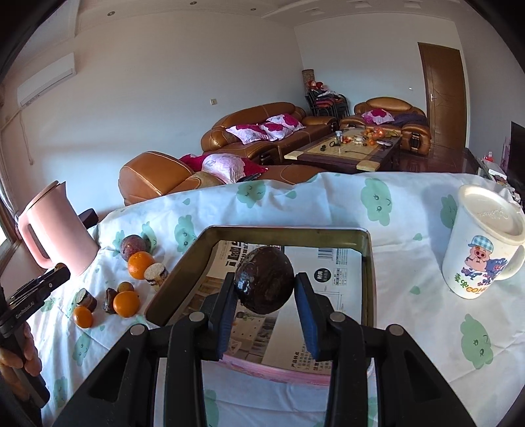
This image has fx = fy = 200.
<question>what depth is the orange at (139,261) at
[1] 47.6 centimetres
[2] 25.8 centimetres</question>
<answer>2</answer>
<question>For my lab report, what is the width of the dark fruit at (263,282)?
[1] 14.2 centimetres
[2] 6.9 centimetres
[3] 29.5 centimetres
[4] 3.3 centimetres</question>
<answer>4</answer>
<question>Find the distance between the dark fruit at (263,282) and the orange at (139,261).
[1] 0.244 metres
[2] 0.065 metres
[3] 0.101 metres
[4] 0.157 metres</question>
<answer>1</answer>
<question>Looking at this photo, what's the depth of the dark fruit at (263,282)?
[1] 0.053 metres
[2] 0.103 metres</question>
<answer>2</answer>
